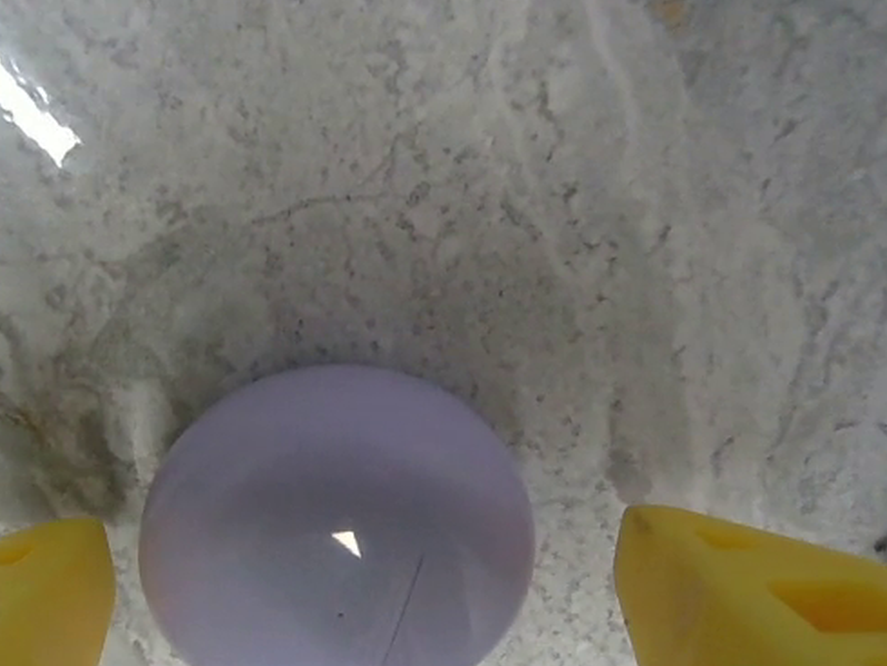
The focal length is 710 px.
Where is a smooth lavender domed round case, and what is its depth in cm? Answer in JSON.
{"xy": [340, 534], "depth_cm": 7.4}
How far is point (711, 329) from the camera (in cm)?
9.4
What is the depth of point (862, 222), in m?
0.089
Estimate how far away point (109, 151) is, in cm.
7.9
